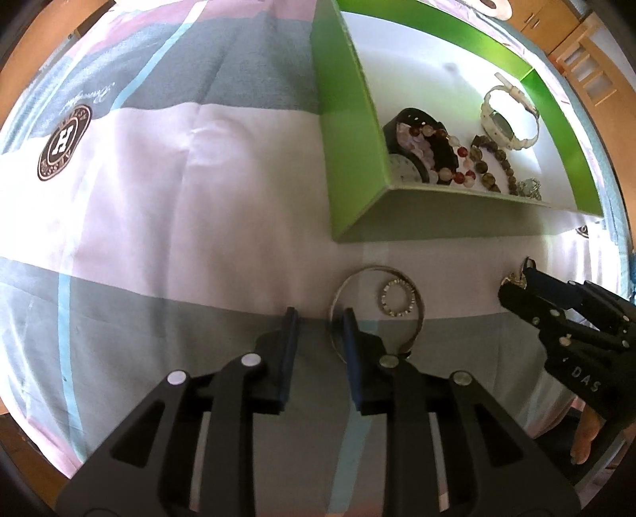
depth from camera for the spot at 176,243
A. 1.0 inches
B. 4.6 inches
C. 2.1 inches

B

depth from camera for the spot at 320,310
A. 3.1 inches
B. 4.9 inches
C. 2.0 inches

B

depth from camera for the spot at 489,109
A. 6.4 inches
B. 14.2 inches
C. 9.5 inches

A

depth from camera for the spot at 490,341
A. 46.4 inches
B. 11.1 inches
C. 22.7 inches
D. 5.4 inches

D

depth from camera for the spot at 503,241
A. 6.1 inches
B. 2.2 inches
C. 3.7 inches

A

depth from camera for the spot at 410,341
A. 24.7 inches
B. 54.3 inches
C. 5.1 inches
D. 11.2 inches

C

